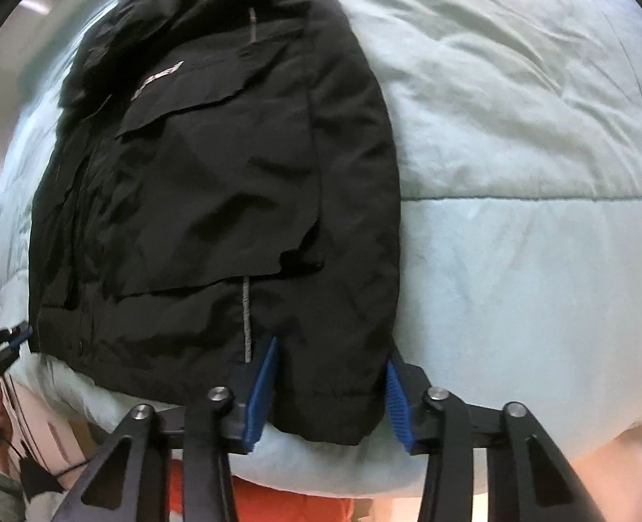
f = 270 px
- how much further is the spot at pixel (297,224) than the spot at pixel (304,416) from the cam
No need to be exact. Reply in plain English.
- The camera's distance to the spot at pixel (297,224) is greater than its distance to the spot at pixel (304,416) by 2 cm.
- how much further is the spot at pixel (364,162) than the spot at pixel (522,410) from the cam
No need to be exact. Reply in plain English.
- The camera's distance to the spot at pixel (364,162) is greater than its distance to the spot at pixel (522,410) by 7 cm.
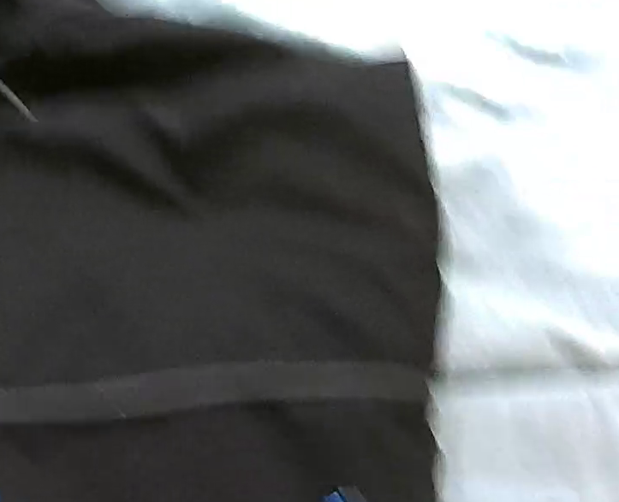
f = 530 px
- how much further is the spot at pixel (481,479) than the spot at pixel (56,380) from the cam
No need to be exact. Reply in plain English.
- The camera's distance to the spot at pixel (481,479) is greater than its distance to the spot at pixel (56,380) by 6 cm.
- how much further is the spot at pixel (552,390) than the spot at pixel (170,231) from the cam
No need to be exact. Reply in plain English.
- The camera's distance to the spot at pixel (552,390) is greater than its distance to the spot at pixel (170,231) by 4 cm.
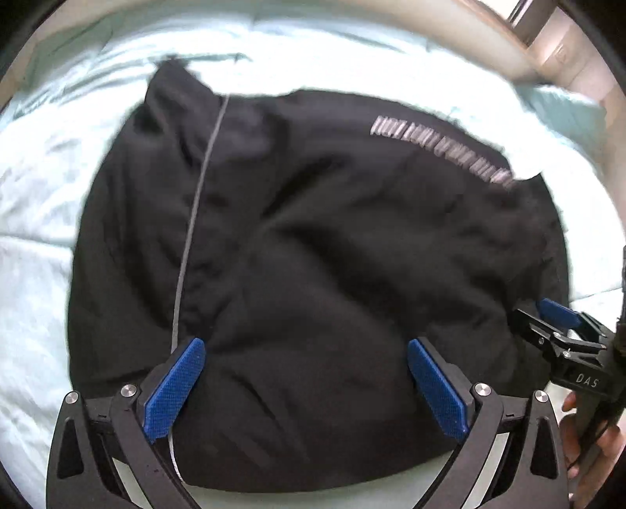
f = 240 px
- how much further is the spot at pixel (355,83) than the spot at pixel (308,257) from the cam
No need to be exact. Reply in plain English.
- The camera's distance to the spot at pixel (355,83) is greater than its distance to the spot at pixel (308,257) by 15 cm.
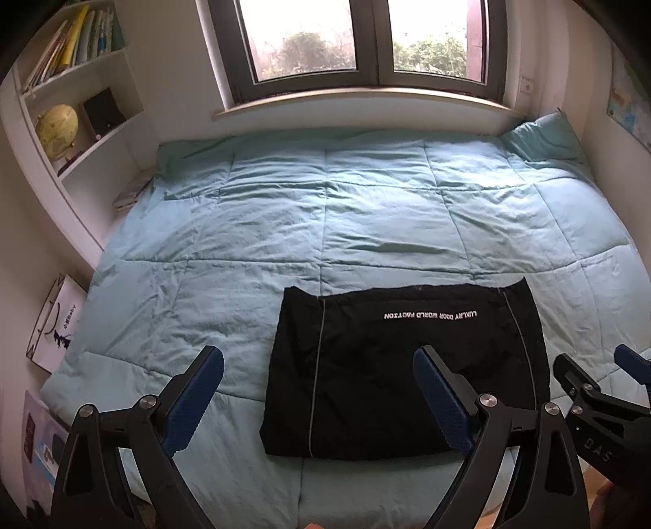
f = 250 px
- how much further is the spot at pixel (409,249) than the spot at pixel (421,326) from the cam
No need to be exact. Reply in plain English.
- The camera's distance to the spot at pixel (409,249) is greater than its distance to the spot at pixel (421,326) by 21 cm.
